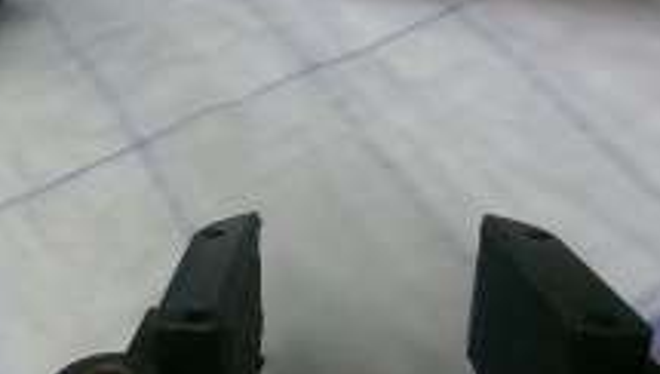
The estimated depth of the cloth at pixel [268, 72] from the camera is 16.8 cm.
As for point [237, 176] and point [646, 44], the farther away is point [646, 44].
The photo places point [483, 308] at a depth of 9.3 cm.
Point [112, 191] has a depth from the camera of 14.6 cm.
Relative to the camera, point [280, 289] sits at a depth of 13.2 cm.
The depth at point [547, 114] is 16.3 cm.
